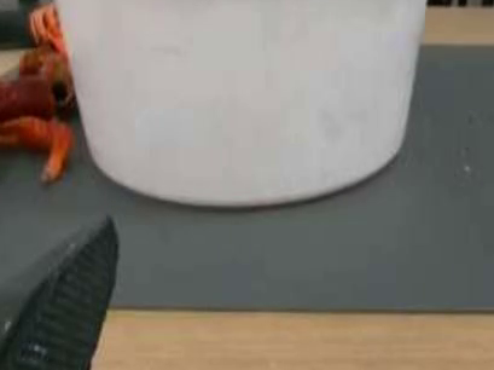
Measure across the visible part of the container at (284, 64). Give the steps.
Real size ≈ 16.9 cm
Edges: (71, 64), (414, 64)
Size in pixels = 414 − 71 = 343 px
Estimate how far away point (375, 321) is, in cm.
21.0
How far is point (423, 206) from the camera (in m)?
0.284
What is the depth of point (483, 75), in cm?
49.0
